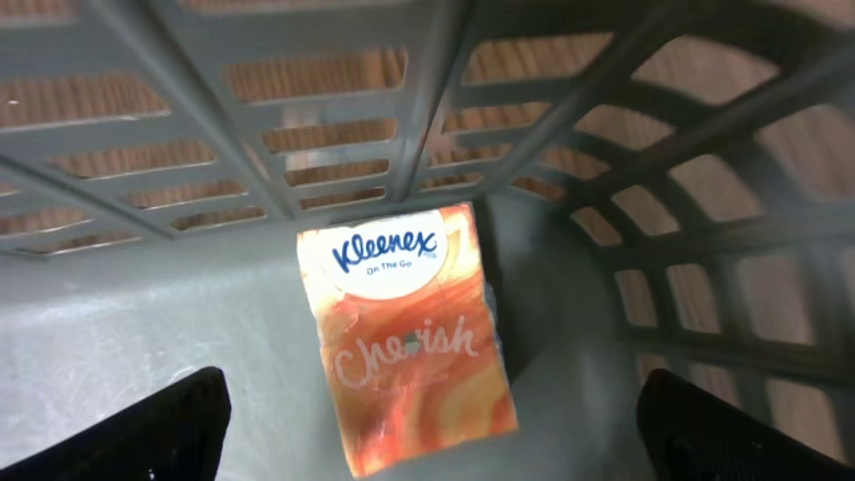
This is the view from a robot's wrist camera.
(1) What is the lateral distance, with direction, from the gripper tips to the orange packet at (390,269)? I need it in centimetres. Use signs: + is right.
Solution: -1.1
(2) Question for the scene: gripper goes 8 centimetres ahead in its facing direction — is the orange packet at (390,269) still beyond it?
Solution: Nope.
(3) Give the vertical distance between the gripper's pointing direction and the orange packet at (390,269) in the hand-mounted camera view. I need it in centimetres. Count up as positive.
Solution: +0.7
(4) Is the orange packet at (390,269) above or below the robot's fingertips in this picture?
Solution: Above.
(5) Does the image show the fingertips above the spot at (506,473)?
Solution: Yep.
